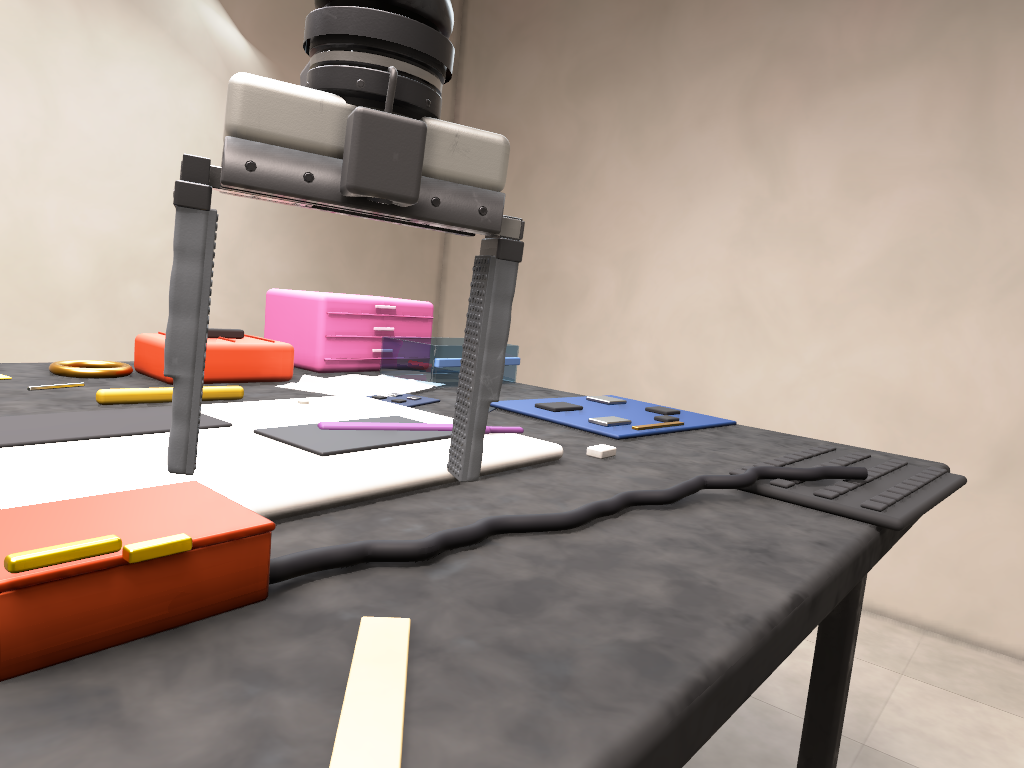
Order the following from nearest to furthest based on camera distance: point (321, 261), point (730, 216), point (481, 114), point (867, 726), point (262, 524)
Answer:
point (262, 524)
point (867, 726)
point (730, 216)
point (321, 261)
point (481, 114)

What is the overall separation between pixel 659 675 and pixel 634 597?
106 millimetres

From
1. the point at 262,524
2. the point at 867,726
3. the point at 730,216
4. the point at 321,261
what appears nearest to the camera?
the point at 262,524

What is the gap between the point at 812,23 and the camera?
2442 millimetres

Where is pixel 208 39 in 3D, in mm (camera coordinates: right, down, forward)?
(-1072, -1217, 2515)

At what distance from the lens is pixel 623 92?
114.36 inches

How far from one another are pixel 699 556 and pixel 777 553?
0.081 metres

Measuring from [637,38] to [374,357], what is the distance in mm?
1981

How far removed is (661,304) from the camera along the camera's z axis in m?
2.836

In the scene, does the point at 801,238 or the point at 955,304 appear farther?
the point at 801,238

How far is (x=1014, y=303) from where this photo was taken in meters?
2.119

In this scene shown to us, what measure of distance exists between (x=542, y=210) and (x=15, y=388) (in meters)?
2.424

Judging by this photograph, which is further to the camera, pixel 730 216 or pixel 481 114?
pixel 481 114

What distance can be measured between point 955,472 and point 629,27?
6.726ft

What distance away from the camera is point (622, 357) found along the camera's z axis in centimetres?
295.6

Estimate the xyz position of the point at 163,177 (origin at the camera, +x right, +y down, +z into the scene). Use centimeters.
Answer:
(-120.7, -71.5, 246.6)

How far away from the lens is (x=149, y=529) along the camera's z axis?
411 mm

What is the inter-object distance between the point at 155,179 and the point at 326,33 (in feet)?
8.158

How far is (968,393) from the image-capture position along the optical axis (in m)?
2.201

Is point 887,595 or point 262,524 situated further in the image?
point 887,595

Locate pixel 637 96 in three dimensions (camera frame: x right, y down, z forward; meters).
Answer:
(0.505, -1.157, 2.866)

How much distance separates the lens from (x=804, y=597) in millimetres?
551

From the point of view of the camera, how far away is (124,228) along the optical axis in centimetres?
239.2
